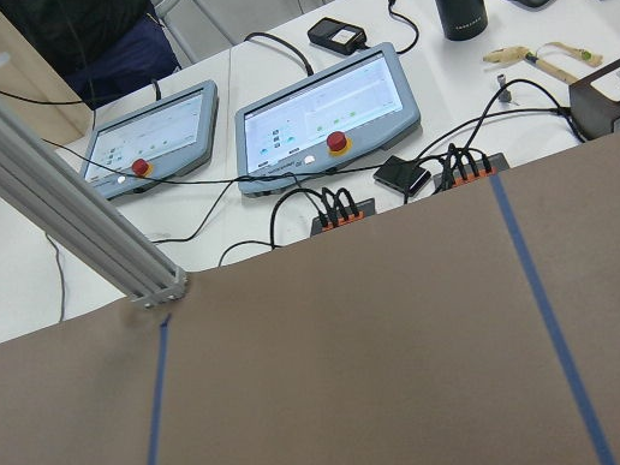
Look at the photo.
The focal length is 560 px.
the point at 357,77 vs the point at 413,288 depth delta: 36.4cm
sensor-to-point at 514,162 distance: 70.6cm
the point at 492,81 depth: 81.0cm
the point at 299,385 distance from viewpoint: 52.7cm
